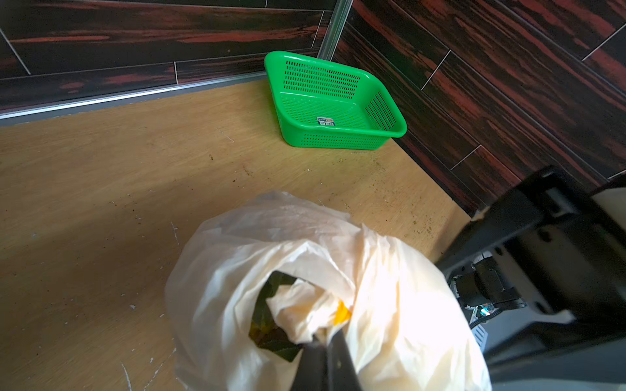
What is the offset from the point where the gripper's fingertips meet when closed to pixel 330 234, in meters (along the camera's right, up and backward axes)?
(0.005, 0.033, -0.015)

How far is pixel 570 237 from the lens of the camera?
4.99 inches

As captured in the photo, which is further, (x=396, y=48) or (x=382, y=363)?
(x=396, y=48)

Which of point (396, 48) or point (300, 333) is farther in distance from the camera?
point (396, 48)

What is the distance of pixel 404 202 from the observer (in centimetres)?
59.7

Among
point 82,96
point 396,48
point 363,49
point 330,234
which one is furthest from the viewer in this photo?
point 363,49

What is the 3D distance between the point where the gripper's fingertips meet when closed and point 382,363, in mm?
27

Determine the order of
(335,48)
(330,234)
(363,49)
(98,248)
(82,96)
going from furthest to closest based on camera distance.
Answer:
(335,48) → (363,49) → (82,96) → (98,248) → (330,234)

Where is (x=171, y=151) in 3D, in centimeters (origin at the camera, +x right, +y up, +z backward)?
(-28.8, 8.5, -42.2)

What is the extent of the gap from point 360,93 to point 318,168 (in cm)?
33.3

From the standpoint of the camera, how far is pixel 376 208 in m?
0.547

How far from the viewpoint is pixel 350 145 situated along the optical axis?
590mm

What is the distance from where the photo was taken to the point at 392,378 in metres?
0.083

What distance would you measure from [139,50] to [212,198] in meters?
0.308

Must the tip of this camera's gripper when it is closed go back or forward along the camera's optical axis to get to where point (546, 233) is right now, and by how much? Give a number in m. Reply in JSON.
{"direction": "forward", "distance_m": 0.039}

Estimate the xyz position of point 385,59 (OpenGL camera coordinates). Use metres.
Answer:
(0.204, 0.410, -0.691)

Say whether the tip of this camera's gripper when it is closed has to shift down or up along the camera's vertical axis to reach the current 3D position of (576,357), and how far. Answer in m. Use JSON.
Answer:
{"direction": "down", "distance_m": 0.034}

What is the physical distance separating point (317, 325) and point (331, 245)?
0.035 metres

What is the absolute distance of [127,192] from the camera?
14.07 inches

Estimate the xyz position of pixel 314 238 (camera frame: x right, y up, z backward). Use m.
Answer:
(-0.003, -0.019, -0.109)

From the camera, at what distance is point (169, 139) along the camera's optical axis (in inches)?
17.04

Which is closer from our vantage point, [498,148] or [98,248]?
[98,248]

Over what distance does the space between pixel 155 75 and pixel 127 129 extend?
14.2cm

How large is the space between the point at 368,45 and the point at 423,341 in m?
0.816

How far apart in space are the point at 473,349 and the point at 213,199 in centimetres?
41.0

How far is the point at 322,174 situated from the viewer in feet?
1.760

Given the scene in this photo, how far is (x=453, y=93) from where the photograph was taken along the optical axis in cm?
61.1
